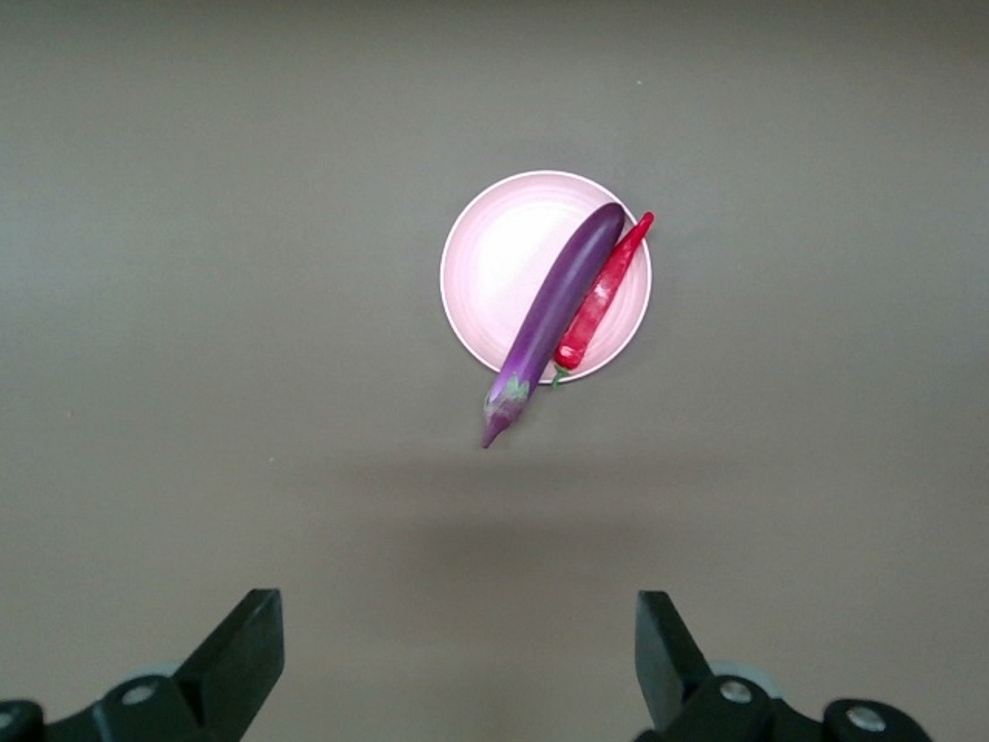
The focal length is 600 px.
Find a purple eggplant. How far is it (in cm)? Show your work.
Location: (581, 258)
Endpoints: (482, 437), (613, 202)
Apparent span = √((613 − 482)² + (437 − 202)²) = 269 px
Physical span ≈ 24.3 cm
Depth = focal length × physical span ÷ apparent span = 600 × 24.3 ÷ 269 = 54.2 cm
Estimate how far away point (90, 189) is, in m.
0.596
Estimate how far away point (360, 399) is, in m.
0.605
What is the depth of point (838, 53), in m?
0.539
